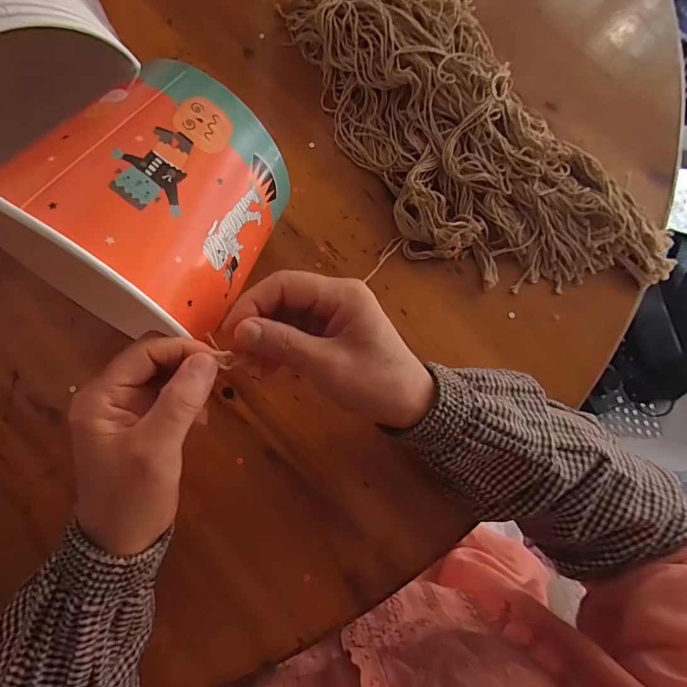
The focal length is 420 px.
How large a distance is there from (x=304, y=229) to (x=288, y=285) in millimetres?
154

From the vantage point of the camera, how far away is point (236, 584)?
0.987 ft

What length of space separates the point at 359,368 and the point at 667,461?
2.475 feet

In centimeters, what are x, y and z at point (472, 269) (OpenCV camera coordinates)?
(11.0, -6.5, 37.2)

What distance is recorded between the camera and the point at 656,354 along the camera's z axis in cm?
77.7

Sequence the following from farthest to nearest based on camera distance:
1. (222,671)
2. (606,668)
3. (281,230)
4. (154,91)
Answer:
(281,230) → (222,671) → (606,668) → (154,91)

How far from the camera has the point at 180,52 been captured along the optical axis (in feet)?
1.255

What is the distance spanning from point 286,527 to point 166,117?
0.928ft

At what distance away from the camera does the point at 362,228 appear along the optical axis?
0.369 metres

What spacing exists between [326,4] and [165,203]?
27.6cm

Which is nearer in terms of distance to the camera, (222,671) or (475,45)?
(222,671)

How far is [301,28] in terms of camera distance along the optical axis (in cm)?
37.6

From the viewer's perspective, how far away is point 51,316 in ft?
1.068

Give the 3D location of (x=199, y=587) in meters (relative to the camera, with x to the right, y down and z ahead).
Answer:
(-0.105, 0.176, 0.295)

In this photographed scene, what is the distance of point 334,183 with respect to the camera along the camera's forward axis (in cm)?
37.4

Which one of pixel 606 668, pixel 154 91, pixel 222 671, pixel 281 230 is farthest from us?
pixel 281 230

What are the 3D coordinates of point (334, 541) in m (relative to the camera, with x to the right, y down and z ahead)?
(-0.009, 0.147, 0.314)

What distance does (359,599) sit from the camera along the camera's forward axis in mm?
308

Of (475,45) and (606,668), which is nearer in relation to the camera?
(606,668)

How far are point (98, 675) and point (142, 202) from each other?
9.56 inches

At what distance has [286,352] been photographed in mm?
218

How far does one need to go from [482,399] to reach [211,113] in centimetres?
22.8

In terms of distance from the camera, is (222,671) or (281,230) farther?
(281,230)
